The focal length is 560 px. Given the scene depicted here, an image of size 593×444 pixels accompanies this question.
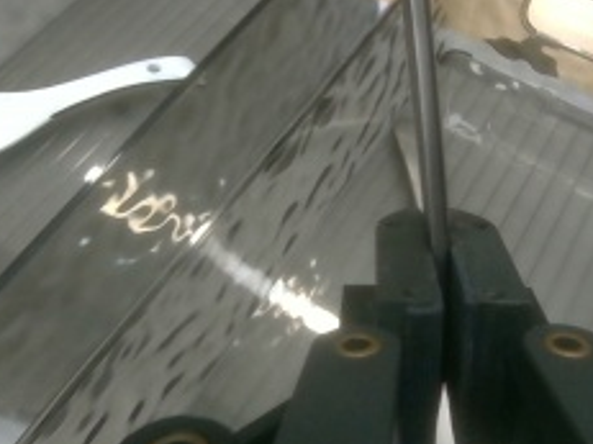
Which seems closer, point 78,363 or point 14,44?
point 78,363

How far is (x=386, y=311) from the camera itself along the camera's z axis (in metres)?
0.075

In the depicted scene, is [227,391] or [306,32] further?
[306,32]

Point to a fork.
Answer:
(419,73)

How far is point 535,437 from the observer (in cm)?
6.5

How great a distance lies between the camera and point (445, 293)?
0.084m

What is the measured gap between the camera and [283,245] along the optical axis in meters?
0.221

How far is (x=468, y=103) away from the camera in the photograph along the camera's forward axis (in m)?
0.268

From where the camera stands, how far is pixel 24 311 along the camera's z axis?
0.178m

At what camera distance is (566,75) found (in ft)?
0.836

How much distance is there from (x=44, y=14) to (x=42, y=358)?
0.201 metres

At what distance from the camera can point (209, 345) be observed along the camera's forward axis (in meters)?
0.208

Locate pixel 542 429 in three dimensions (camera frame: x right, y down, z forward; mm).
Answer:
(29, 24, 61)

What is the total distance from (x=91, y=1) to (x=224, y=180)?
0.153m

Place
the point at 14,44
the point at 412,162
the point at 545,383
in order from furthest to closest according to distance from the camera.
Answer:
the point at 14,44, the point at 412,162, the point at 545,383

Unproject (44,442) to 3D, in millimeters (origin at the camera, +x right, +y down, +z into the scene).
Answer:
(-62, 55, 150)
